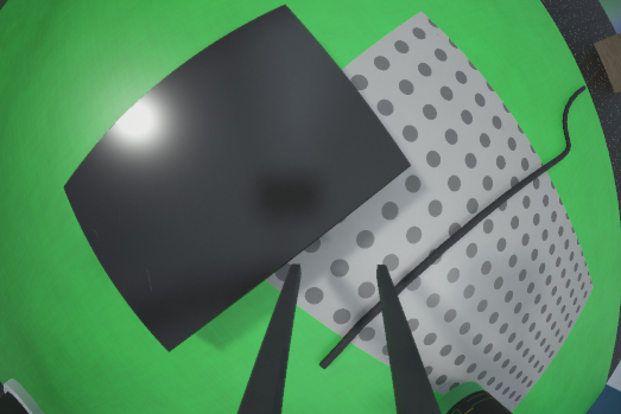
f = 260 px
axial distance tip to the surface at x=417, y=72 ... 3 inches
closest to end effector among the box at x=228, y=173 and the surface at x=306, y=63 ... the box
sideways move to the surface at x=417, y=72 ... right: 2 inches
